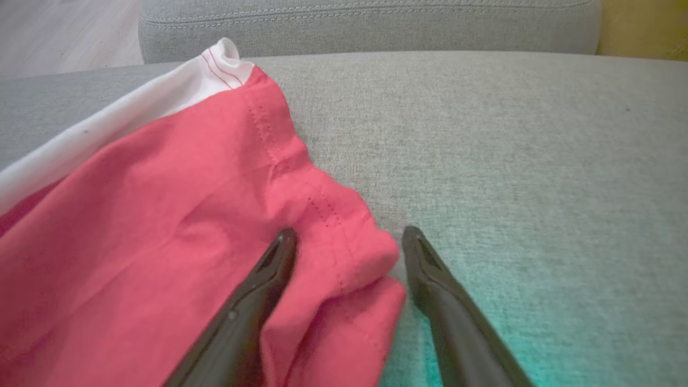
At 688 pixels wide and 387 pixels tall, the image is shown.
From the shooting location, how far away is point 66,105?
0.163 meters

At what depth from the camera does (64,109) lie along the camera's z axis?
0.528 ft
